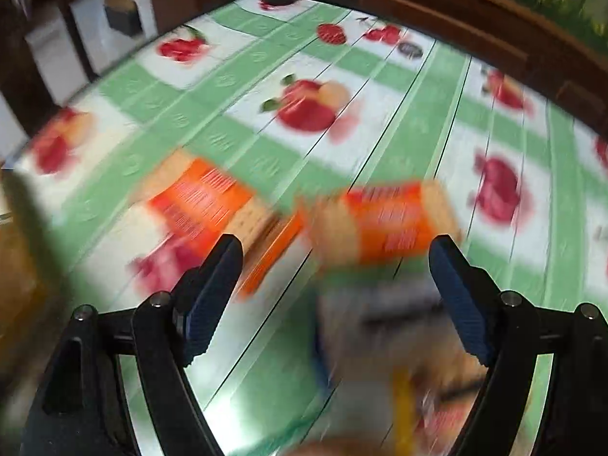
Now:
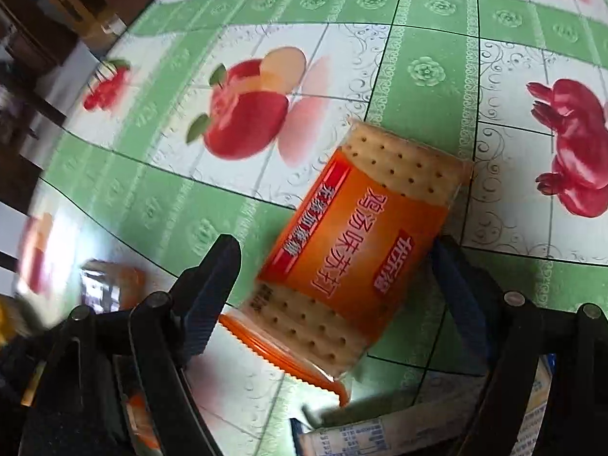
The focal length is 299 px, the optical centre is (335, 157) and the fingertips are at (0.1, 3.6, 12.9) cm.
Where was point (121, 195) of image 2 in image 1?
[190, 123]
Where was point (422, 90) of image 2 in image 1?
[414, 135]
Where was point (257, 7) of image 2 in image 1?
[321, 48]
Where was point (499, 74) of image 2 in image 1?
[459, 140]
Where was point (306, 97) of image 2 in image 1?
[348, 115]
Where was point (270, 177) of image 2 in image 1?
[317, 151]
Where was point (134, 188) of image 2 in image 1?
[205, 123]
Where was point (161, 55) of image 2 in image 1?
[240, 46]
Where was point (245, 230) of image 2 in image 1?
[296, 175]
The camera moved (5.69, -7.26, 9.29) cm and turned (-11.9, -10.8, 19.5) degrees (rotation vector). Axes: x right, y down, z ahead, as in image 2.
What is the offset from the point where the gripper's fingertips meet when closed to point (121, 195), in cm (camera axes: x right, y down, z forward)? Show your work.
In image 1: (190, 123)
Lens distortion: too large to triangulate
Depth by eye ≈ 17.5 cm
Right of the camera ≈ -15.5 cm
Down from the camera ≈ 2.7 cm
From the fingertips = (right, down, depth) - fingertips = (-15.5, 2.7, 17.5) - (0.1, 3.6, 12.9) = (-15.6, -0.9, 4.6) cm
Between the fingers? no
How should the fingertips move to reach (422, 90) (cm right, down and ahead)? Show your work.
In image 1: (414, 135)
Lens distortion: small
Corrected for the turn = (414, 135) rotated by (11.9, 10.8, -19.5) degrees = (458, 29)
Shift in y = 29 - 90 = -61 px
Pixels from centre = 29 - 157 = -128 px
Depth = (focal length · move down - pixels from centre · move ahead) / shift = (299 · (-7.26) - (-128) · 9.29) / (-61) = (-2170.74 - (-1189.12)) / (-61) = -981.62 / (-61) = 16.1 cm
Right of the camera ≈ 4.9 cm
Down from the camera ≈ -3.8 cm
From the fingertips = (right, down, depth) - fingertips = (4.9, -3.8, 16.1) - (0.1, 3.6, 12.9) = (4.8, -7.4, 3.2) cm
Between the fingers? no
